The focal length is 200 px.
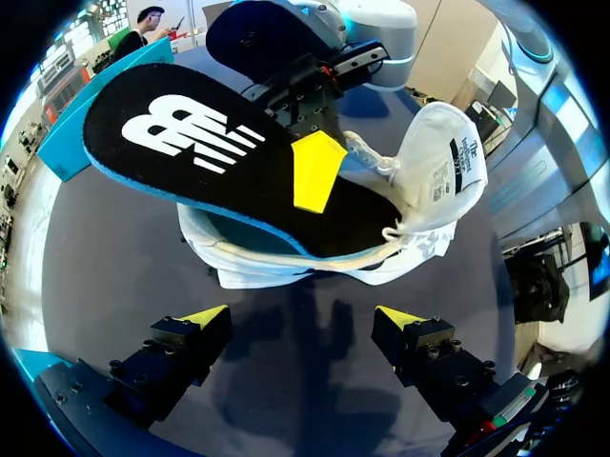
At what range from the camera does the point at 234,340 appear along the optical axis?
171 mm

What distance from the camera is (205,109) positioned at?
0.063 metres

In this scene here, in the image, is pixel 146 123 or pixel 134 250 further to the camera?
pixel 134 250

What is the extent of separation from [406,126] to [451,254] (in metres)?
0.262

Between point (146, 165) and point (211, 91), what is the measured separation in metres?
0.041

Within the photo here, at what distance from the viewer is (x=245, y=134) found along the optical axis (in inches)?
3.10

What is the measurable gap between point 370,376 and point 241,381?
0.439 feet

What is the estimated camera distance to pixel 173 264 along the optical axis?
0.625 ft

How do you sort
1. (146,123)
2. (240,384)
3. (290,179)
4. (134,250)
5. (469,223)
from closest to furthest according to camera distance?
(146,123)
(290,179)
(240,384)
(134,250)
(469,223)

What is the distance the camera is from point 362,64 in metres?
0.091

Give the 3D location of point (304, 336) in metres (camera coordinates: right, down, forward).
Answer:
(0.001, 0.102, 0.180)

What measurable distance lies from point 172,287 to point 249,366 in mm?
117

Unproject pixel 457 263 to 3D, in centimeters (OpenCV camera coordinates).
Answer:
(22.1, 4.4, 22.5)

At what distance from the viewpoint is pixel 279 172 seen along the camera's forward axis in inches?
3.61

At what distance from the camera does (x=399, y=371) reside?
0.063m

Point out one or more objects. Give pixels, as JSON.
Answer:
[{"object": "tongue", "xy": [447, 153]}]

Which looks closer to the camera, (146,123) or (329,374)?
(146,123)

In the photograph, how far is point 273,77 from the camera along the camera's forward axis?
117 mm
